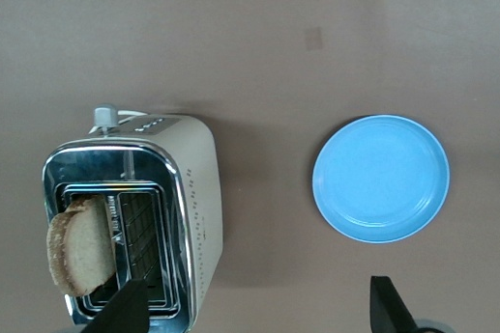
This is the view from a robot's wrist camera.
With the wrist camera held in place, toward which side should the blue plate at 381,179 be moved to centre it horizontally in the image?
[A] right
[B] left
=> B
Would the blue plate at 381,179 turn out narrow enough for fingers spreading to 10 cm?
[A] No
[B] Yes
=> A
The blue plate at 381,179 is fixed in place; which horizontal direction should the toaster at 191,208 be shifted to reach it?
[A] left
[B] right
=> B
